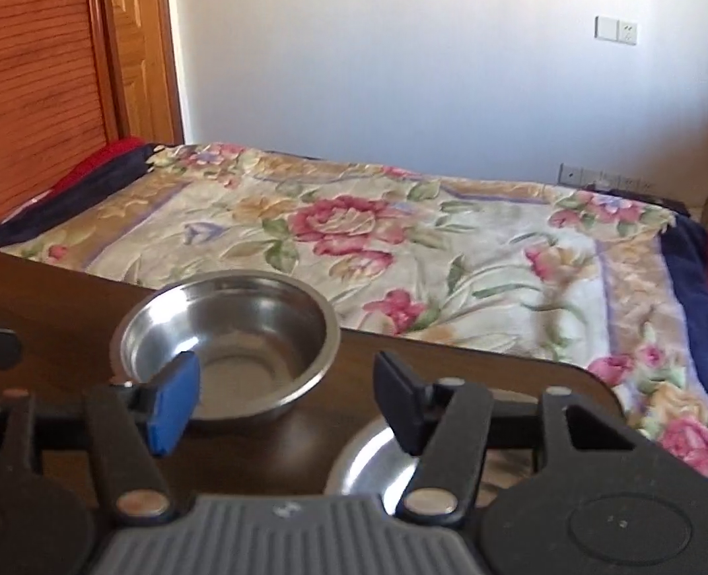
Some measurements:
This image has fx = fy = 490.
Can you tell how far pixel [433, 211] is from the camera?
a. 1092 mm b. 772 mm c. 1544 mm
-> a
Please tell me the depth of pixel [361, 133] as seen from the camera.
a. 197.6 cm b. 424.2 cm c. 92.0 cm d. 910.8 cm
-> a
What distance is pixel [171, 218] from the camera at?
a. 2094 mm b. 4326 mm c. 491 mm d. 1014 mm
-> d
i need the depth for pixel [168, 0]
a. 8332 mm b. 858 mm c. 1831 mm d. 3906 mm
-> c
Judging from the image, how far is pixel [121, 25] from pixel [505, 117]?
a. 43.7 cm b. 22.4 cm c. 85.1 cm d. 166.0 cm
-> d
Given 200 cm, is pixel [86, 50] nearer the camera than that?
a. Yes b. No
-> a
